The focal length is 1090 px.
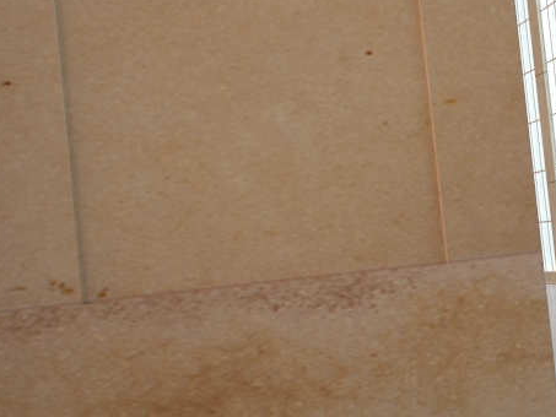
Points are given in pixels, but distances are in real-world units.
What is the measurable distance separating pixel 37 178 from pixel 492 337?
2539mm

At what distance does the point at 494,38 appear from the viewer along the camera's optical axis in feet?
19.5

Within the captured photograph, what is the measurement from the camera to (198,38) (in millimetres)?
5803

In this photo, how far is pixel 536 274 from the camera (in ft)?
19.4

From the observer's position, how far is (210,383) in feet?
18.7

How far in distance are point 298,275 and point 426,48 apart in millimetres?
1425

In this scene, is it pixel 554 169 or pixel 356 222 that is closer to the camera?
pixel 356 222

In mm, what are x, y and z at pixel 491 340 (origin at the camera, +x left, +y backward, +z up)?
(-1167, -5868, -724)

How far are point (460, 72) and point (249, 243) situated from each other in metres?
1.49

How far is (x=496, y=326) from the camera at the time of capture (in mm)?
5875

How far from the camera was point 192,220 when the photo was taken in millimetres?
5753

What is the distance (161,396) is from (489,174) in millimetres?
2112

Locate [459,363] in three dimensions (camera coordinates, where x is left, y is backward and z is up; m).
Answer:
(-0.99, -5.84, -0.85)

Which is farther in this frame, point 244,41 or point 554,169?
point 554,169

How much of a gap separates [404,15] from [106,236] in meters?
1.99

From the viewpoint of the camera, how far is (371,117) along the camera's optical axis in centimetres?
589

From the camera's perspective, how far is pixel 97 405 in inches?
221

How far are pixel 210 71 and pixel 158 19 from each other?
0.38 metres

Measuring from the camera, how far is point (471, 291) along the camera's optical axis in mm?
5868

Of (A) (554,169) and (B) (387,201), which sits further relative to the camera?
(A) (554,169)

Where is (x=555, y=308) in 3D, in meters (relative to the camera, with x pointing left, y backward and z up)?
(-5.25, -20.20, -1.90)
